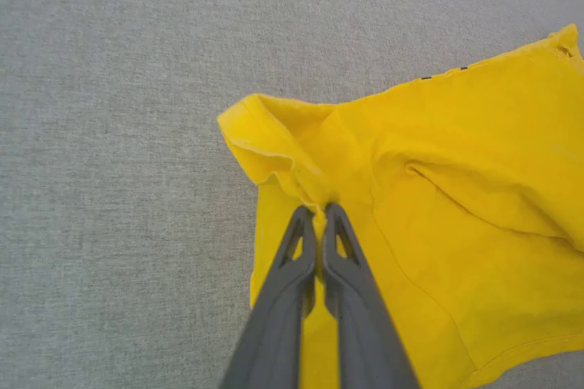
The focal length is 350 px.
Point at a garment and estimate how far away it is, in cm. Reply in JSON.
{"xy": [490, 170], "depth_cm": 21.4}
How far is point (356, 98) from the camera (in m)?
0.221
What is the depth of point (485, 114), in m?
0.244
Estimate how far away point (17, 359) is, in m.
0.129
